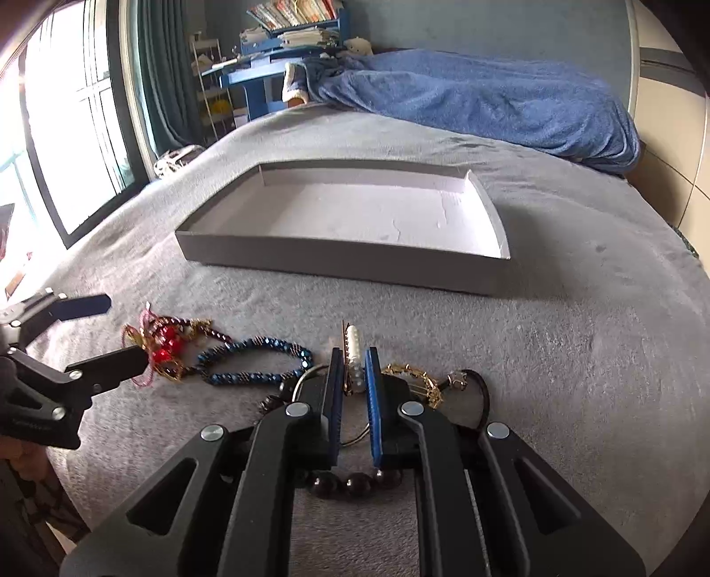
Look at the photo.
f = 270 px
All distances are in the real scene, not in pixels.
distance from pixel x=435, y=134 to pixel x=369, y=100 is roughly 0.399 meters
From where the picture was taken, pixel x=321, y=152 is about 0.477 meters away.
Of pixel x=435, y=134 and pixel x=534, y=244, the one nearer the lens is pixel x=534, y=244.
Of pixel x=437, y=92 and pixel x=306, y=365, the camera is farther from pixel x=437, y=92.
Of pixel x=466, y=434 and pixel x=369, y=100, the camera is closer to pixel x=466, y=434.
